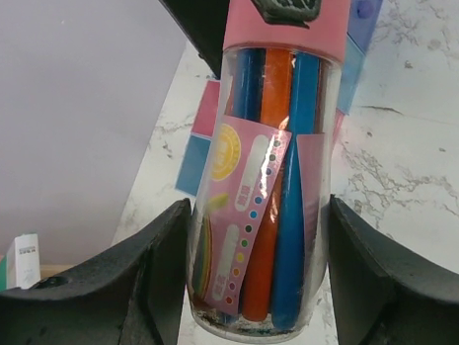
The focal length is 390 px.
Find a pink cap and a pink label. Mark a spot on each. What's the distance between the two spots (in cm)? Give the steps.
Pink cap: at (248, 30), depth ≈ 12.0 cm
Pink label: at (250, 148), depth ≈ 11.9 cm
Offset in the image plane ≈ 3.7 cm
Depth offset = 12.0 − 11.9 = 0.1 cm
Distance = √(offset in the image plane² + depth offset²) = √(3.7² + 0.1²) = 3.7 cm
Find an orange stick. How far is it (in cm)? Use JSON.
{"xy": [278, 64], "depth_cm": 11.8}
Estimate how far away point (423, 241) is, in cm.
36.8
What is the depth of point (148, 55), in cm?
63.0
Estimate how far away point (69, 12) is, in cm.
52.6
